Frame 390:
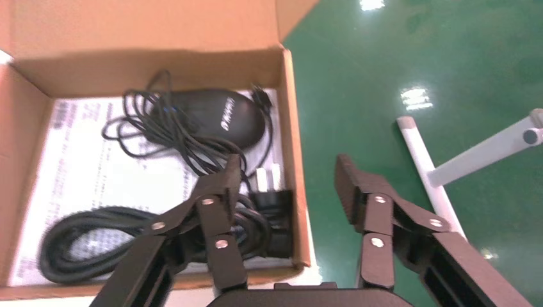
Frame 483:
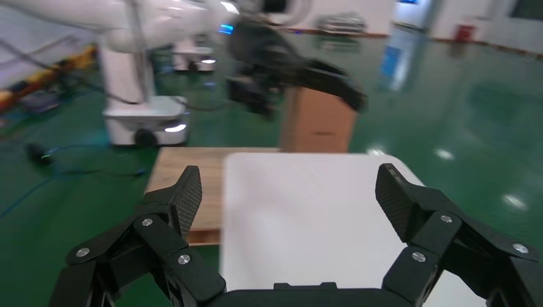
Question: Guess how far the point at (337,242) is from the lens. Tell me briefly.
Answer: 59.5cm.

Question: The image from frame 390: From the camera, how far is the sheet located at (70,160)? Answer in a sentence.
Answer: That's 26.1cm.

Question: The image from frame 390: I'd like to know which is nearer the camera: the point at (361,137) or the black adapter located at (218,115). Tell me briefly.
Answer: The black adapter located at (218,115), I think.

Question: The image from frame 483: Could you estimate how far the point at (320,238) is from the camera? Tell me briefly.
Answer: About 60.2cm from the camera.

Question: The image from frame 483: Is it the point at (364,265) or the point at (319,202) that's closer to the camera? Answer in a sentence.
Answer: I'd say the point at (364,265).

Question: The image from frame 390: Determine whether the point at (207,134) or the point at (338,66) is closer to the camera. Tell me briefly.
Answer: The point at (207,134), by the look of it.

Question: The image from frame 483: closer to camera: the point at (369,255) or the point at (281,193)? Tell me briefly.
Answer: Should be the point at (369,255).

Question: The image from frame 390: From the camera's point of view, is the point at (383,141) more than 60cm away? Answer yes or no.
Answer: Yes

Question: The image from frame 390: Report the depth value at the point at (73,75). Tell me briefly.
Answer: Roughly 26.2cm.

